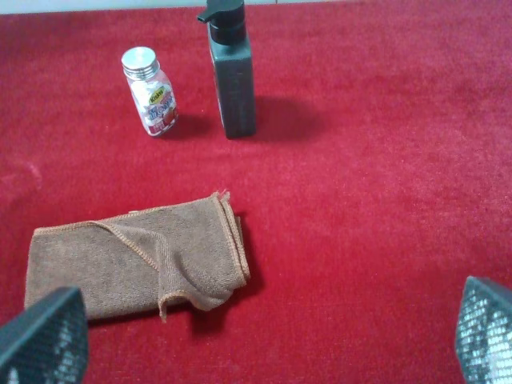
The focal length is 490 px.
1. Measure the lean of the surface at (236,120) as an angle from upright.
0°.
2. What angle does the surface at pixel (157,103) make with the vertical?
1°.
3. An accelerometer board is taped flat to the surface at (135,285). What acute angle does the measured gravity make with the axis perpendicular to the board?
8°.
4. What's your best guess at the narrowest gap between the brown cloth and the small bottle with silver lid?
3.9 inches.
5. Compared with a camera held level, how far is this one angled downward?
54°.
